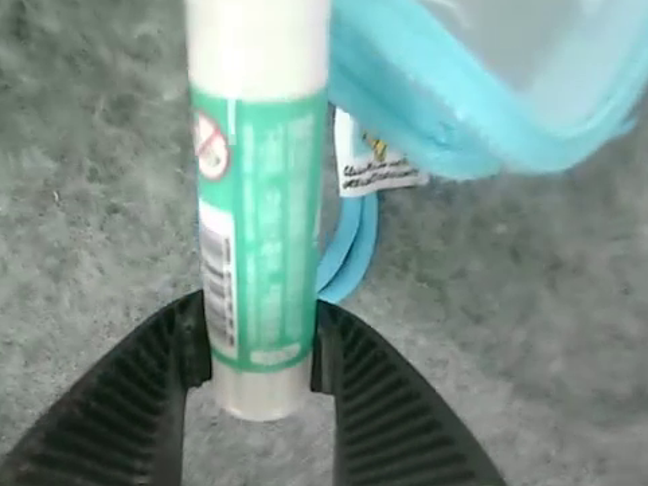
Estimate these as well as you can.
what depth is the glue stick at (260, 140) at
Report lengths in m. 0.093 meters
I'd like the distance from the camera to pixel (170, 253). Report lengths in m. 0.177 meters
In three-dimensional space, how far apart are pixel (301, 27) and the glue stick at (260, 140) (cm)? 1.8 centimeters
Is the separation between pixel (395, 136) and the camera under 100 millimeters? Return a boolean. false
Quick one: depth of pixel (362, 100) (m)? 0.132 meters
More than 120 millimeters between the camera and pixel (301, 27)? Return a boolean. false
